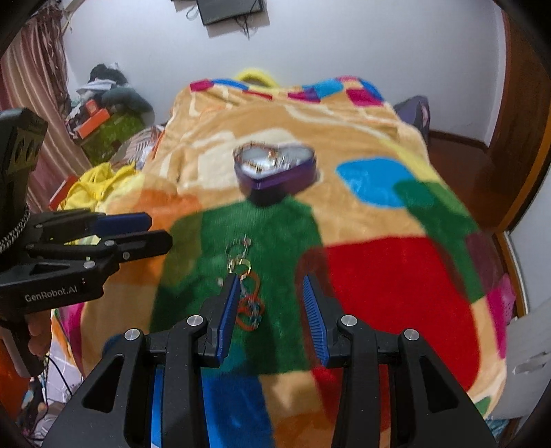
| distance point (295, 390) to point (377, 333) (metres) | 0.077 |
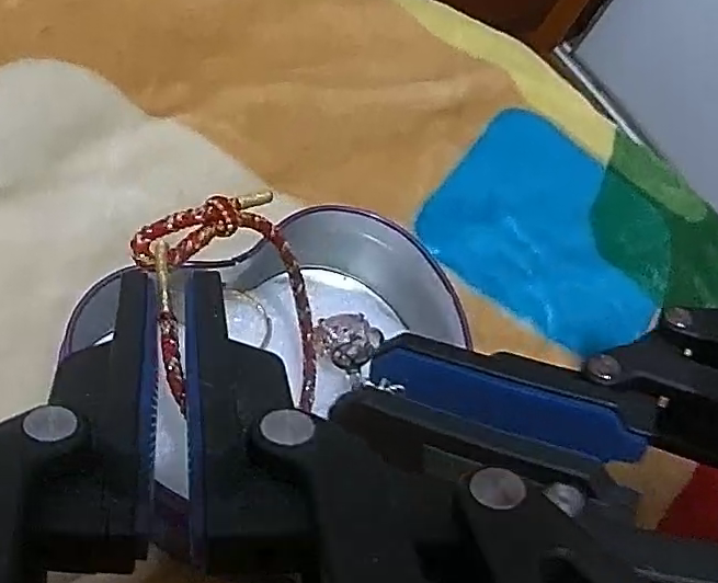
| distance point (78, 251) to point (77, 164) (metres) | 0.031 |
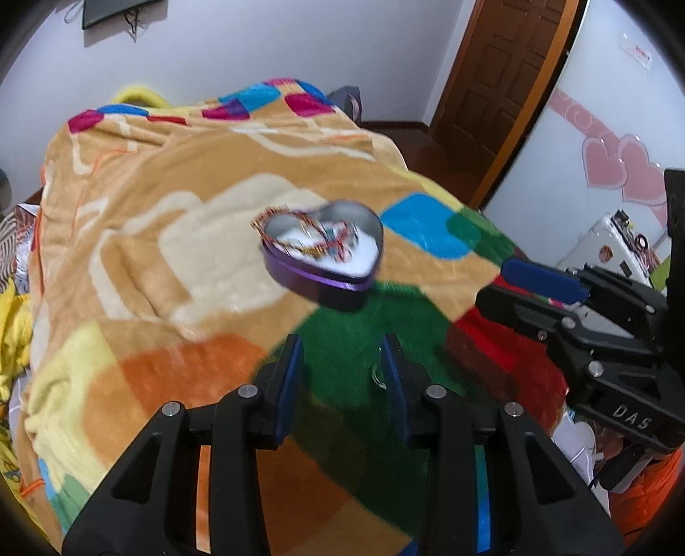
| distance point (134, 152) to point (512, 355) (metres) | 0.628 |
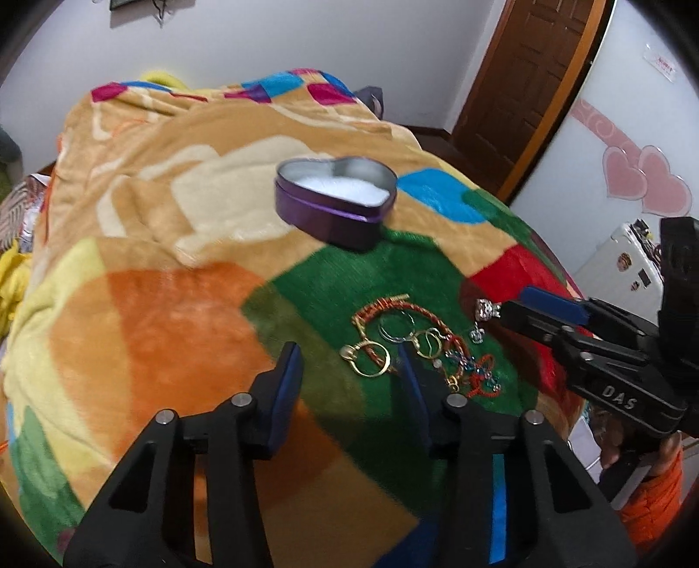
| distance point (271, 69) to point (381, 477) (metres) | 1.530 |
